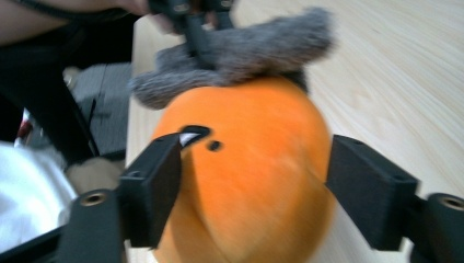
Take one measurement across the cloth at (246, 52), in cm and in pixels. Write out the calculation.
Actual size ≈ 14.0 cm
Edges: (130, 86), (331, 28)
Size in the image = √((331 − 130)² + (86 − 28)²) = 209 px
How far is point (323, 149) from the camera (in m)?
0.114
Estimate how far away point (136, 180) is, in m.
0.064
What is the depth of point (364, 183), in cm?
7.5
